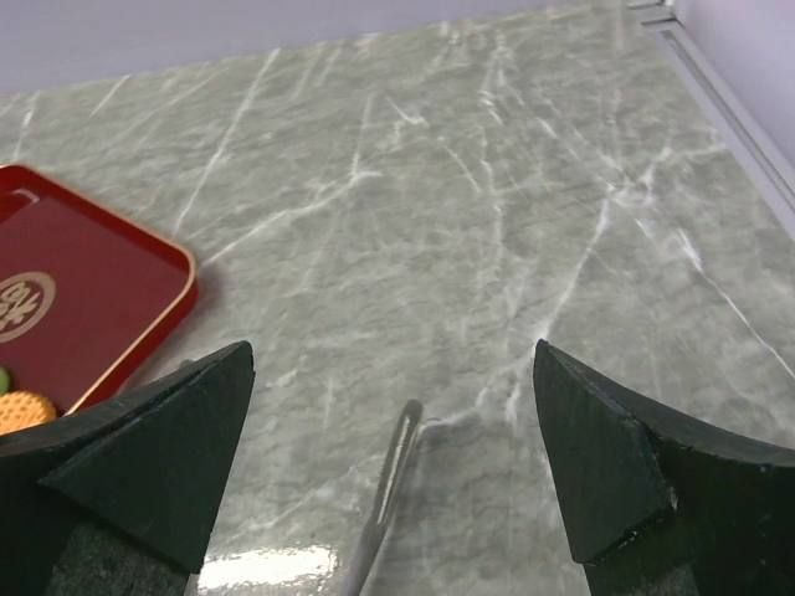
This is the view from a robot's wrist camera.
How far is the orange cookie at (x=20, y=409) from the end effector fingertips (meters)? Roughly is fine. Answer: roughly 0.24 m
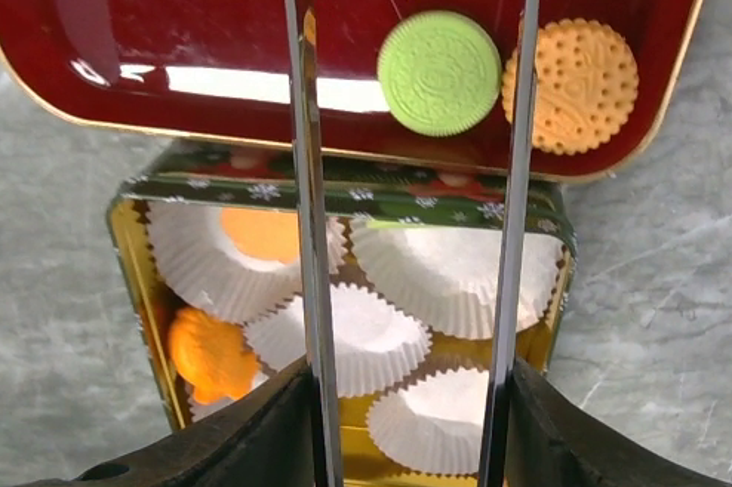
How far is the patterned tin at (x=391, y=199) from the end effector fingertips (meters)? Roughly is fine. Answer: roughly 0.08 m
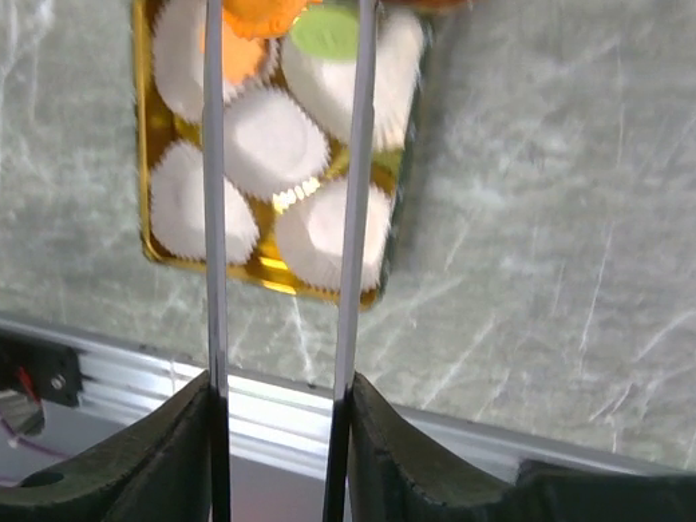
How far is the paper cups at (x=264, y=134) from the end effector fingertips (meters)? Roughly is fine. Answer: roughly 0.24 m
